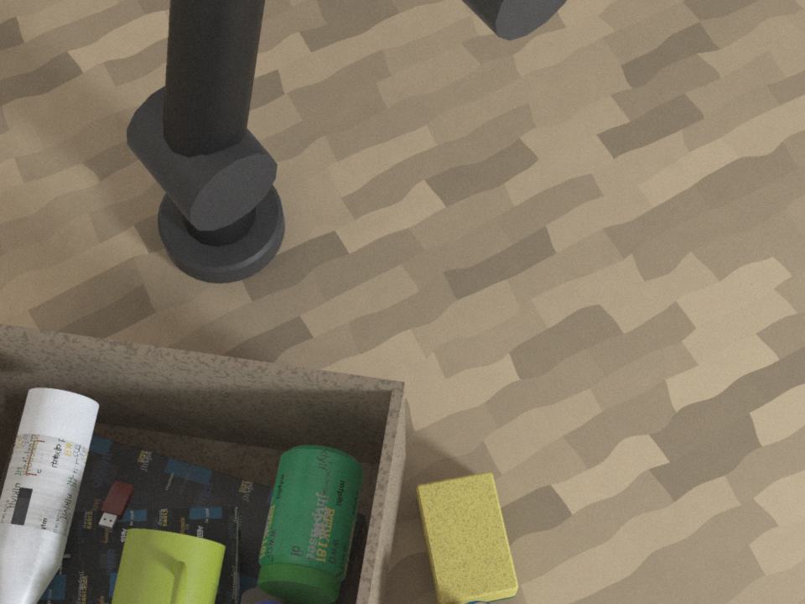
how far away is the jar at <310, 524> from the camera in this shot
Approximately 99.5 cm.
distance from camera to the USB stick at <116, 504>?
Approximately 105.2 cm.
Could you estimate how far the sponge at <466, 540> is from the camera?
Approximately 114.2 cm.
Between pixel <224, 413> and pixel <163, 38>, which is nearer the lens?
Pixel <224, 413>.
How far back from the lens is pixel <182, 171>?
Approximately 113.1 cm.
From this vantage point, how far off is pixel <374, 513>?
Approximately 97.0 cm.
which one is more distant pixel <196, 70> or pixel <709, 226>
Pixel <709, 226>.
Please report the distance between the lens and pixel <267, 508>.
Approximately 114.0 cm.
